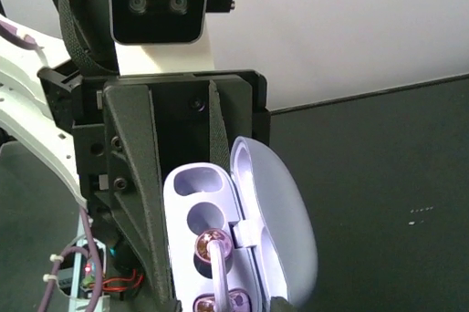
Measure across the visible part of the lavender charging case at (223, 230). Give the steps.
True size ~ 4.8 cm
Edges: (168, 239), (308, 218)
Apparent size = sqrt((308 - 168)**2 + (239 - 218)**2) = 142 px
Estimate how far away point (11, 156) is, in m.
0.687
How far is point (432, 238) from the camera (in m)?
0.490
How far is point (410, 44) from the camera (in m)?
0.795
